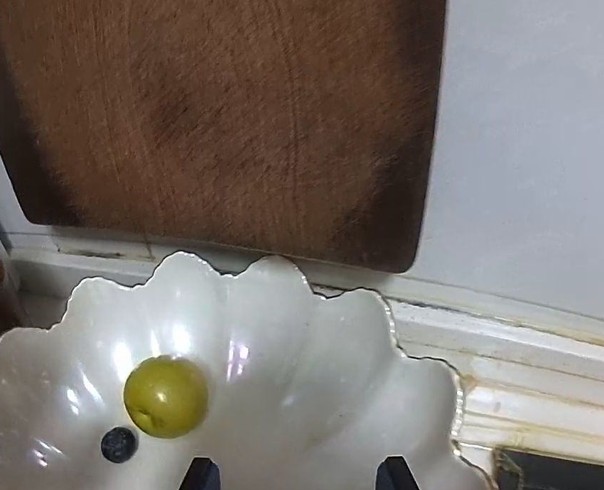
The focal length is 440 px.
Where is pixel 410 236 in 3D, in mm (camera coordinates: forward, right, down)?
(193, 48, -5)

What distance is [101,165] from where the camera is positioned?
0.227 metres

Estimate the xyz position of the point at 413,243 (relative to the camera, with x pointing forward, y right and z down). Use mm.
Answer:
(195, 50, -2)

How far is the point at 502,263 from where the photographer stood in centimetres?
22.6

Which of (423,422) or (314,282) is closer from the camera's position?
(423,422)

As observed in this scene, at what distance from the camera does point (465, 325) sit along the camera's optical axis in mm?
248

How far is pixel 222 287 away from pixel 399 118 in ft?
0.500

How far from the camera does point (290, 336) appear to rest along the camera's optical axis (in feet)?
0.834

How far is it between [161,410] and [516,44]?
246 mm

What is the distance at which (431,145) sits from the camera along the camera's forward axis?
16.8 cm

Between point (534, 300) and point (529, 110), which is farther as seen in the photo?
point (534, 300)

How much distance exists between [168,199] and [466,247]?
16.1 centimetres

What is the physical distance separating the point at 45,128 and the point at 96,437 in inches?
7.48

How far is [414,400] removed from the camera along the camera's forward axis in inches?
7.82

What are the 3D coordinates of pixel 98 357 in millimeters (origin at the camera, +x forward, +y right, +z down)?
(247, -128, 65)

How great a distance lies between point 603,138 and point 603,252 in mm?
66

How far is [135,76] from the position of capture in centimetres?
18.9

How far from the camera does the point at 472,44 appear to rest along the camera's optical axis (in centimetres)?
16.7

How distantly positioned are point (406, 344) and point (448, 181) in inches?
4.32

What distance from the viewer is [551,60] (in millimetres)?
157

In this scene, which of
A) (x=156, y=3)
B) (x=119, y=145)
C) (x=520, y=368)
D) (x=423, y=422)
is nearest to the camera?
(x=156, y=3)

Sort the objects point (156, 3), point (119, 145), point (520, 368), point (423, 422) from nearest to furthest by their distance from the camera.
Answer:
point (156, 3)
point (423, 422)
point (119, 145)
point (520, 368)

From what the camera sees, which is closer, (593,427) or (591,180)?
(591,180)
